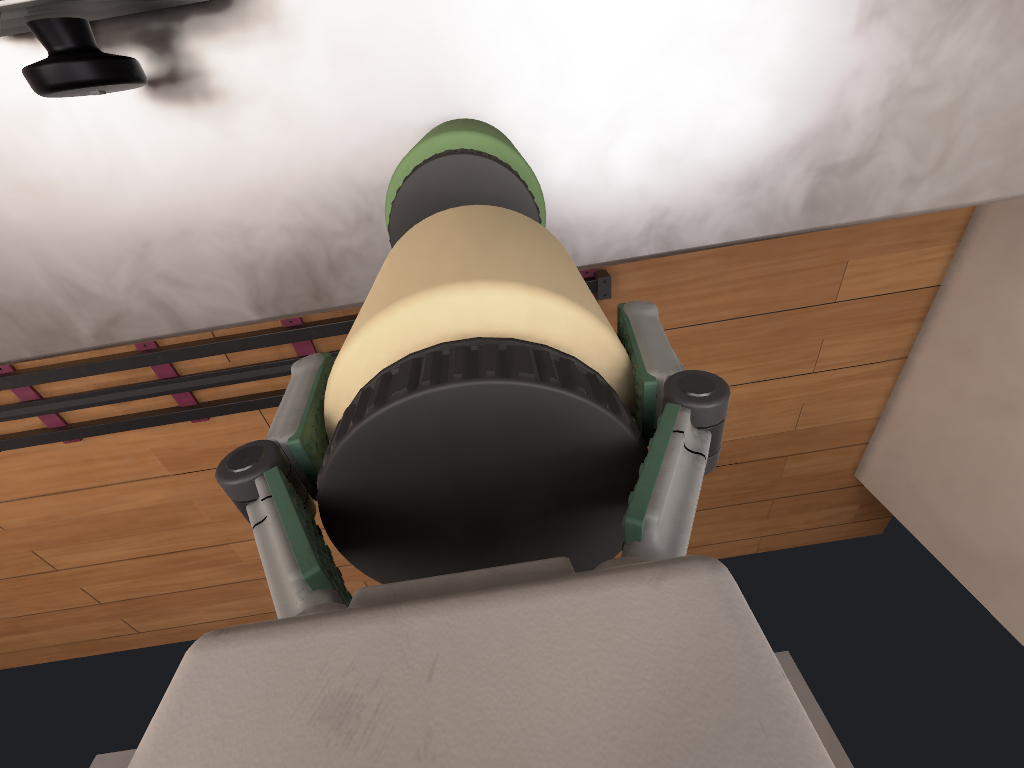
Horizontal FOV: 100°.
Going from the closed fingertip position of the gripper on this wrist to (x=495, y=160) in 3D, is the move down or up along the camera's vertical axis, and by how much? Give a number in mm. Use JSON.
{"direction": "up", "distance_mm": 107}

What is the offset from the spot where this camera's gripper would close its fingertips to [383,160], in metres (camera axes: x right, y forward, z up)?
(-0.094, 0.198, 0.177)

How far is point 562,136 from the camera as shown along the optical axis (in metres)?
0.356

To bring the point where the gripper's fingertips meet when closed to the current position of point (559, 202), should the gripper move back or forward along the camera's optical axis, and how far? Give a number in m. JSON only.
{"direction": "forward", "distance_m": 0.228}

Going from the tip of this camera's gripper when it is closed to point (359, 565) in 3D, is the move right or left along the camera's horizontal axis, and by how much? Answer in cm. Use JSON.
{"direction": "left", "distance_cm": 2.9}

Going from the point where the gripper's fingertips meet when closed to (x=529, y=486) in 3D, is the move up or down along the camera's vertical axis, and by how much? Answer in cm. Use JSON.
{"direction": "down", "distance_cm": 3.3}

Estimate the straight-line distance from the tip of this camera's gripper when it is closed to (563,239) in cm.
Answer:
28.5

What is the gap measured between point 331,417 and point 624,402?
85 millimetres

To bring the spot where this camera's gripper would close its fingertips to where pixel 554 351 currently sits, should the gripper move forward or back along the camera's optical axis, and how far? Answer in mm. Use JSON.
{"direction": "back", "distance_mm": 54}

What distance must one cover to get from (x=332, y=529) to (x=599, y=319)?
9.0 centimetres

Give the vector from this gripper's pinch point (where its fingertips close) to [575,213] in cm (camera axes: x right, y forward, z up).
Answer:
(7.0, 23.4, 14.8)

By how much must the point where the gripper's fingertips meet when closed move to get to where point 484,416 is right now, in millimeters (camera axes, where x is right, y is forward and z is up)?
(7, -66, -15)

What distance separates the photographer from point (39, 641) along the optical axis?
2.145m

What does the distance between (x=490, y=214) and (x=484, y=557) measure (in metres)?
0.126

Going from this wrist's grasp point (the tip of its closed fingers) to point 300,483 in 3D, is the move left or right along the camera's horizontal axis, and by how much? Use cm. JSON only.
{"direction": "left", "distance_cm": 4.7}

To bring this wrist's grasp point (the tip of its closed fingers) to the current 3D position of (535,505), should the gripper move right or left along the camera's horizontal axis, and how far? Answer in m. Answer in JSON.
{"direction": "right", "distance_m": 0.019}

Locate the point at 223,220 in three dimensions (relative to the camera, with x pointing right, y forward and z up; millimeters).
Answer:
(-250, 372, 141)

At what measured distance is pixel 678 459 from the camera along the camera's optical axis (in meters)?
0.095

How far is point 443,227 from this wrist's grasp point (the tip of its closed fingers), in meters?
0.052

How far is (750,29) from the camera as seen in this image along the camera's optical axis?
1.069 feet
